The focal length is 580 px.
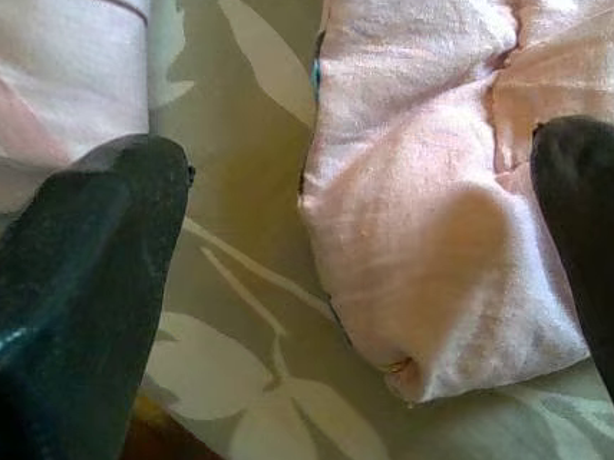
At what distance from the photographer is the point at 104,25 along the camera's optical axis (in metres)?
0.130

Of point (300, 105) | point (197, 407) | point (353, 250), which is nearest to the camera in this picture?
point (353, 250)

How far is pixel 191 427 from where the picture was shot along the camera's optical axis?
0.170 m

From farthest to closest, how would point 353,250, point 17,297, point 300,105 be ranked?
1. point 300,105
2. point 353,250
3. point 17,297

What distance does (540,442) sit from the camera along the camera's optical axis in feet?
0.429

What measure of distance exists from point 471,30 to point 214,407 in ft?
0.385

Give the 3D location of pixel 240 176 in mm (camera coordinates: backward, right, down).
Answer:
(-142, -16, -13)

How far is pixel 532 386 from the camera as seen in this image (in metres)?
0.130

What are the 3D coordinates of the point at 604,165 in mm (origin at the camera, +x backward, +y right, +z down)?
(-76, 41, -9)

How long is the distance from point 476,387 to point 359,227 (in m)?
0.040

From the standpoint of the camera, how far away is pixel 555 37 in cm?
12.1

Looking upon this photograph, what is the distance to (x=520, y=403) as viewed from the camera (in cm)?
13.0

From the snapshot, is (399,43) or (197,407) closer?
(399,43)

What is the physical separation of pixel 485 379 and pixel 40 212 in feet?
0.280

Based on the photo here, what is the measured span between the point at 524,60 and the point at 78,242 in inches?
3.98

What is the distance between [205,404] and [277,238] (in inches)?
2.16

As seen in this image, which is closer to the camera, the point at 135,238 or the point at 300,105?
the point at 135,238

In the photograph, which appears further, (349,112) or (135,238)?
(349,112)

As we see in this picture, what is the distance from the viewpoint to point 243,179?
14.2 cm

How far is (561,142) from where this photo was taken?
8.8 centimetres

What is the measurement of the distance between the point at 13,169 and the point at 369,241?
8.3cm

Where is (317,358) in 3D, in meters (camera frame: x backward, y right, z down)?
(-0.143, 0.003, 0.032)

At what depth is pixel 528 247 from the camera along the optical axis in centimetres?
11.3
